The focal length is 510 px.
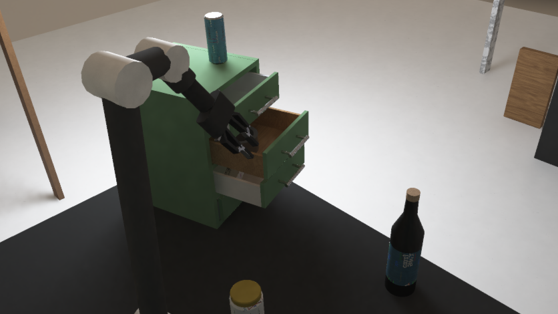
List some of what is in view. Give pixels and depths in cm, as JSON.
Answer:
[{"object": "can", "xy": [215, 37], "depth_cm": 140.0}, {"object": "bottle", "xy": [405, 248], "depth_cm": 117.9}, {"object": "jar", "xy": [247, 306], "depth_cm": 110.1}]

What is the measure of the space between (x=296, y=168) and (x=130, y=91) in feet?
2.587

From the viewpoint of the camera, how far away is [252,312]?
1.113 metres

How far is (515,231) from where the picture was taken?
2457 mm

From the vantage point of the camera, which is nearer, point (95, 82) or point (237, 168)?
point (95, 82)

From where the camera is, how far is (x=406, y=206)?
1.146m

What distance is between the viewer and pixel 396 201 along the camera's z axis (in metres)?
2.674

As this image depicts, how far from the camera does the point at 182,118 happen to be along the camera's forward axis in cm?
132.6

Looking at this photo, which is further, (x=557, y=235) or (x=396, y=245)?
(x=557, y=235)

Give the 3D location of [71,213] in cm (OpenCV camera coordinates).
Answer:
(-64.2, 17.5, 158.1)

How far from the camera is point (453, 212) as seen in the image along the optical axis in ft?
8.494

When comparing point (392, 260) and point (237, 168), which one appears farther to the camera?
point (237, 168)

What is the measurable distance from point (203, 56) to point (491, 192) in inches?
73.70

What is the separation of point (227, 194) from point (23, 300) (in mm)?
587

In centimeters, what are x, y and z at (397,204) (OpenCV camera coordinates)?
(61.5, 24.4, 265.6)

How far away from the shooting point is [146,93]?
0.818m

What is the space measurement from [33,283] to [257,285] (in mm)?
640

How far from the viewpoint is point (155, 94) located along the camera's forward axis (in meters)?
1.329
